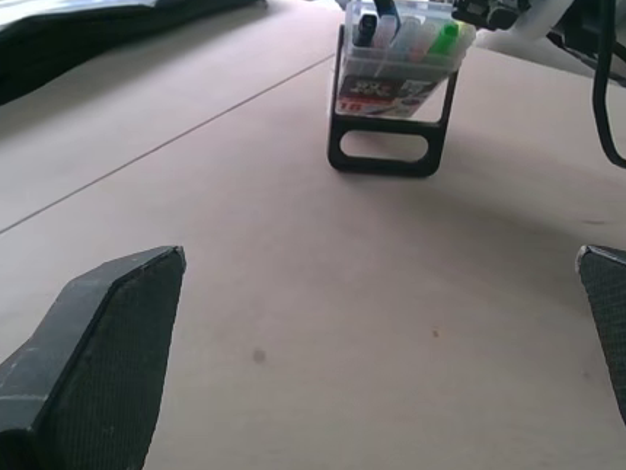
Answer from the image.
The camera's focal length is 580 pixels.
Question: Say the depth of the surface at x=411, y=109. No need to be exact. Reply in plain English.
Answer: About 37 cm from the camera.

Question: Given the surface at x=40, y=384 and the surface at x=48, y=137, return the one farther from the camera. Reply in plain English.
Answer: The surface at x=48, y=137, I'd say.

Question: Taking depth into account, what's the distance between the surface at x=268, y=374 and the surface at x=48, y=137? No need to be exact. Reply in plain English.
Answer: Estimated: 23 cm.

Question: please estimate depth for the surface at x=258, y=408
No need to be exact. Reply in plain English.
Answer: Roughly 22 cm from the viewpoint.

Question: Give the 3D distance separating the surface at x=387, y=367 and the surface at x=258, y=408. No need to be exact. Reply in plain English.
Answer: Just about 6 cm.

